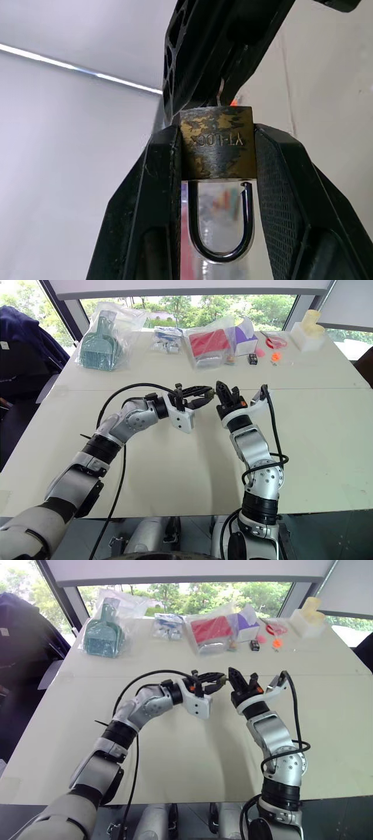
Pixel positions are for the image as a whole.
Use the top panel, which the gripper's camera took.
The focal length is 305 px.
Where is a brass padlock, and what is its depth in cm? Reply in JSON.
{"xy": [216, 143], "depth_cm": 9.5}
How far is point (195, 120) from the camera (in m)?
0.098
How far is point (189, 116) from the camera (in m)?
0.099
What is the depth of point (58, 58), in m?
0.953
